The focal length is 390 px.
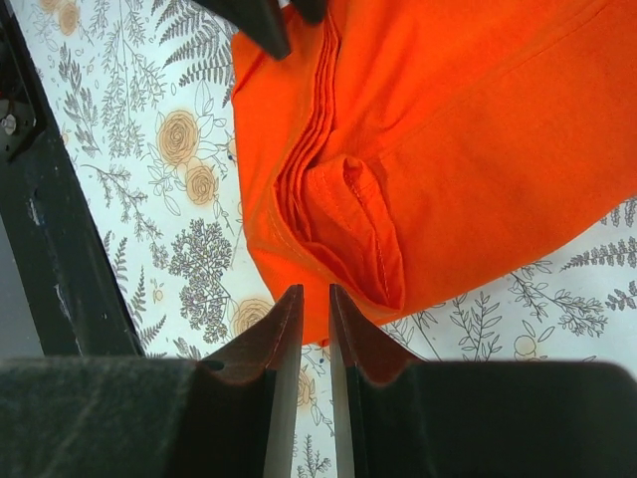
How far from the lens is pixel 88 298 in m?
0.334

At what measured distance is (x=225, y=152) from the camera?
0.854 ft

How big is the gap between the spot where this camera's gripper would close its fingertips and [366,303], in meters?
0.039

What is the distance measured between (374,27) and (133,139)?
0.202m

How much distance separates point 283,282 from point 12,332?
34.8cm

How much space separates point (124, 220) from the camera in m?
0.308

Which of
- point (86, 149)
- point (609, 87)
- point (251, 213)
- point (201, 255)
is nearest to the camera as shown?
point (609, 87)

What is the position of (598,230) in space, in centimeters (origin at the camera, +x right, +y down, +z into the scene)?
(12.2, -0.6, 16.8)

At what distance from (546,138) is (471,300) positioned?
0.265 feet

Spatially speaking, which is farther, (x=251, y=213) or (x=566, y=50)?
(x=251, y=213)

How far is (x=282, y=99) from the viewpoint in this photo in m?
0.224

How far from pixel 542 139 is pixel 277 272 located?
0.460ft

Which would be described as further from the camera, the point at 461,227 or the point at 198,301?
the point at 198,301

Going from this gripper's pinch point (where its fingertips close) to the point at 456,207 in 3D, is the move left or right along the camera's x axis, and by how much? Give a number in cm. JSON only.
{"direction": "right", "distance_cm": 6.5}

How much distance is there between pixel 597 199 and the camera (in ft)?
0.523

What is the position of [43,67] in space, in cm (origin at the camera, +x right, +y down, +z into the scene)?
(-25.3, -16.2, 35.5)

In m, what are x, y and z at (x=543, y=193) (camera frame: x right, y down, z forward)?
(0.097, -0.021, 0.167)

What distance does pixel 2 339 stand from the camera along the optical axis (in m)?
0.400

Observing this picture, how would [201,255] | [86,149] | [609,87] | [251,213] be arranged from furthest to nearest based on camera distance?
1. [86,149]
2. [201,255]
3. [251,213]
4. [609,87]

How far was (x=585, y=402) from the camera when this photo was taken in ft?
0.105

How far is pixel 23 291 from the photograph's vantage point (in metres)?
0.379

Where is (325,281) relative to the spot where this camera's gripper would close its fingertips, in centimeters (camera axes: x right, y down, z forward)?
(0.5, 0.0, 4.5)

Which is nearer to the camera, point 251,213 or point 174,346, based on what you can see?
point 251,213

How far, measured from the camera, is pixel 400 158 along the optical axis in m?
0.189

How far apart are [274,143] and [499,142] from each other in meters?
0.116

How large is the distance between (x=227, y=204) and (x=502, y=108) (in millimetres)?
171

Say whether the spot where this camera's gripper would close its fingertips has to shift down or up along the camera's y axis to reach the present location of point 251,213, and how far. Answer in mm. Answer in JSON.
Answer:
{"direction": "up", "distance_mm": 36}
